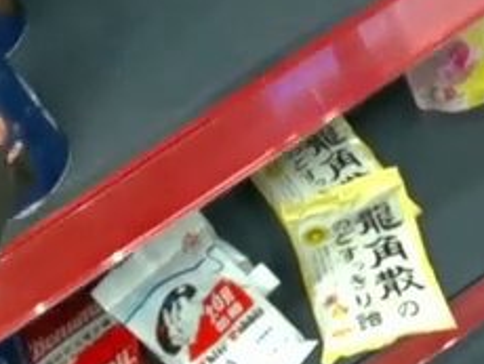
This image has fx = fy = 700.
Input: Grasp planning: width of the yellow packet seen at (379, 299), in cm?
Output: 12.2 cm.
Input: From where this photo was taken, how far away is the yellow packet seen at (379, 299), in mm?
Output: 681 mm.
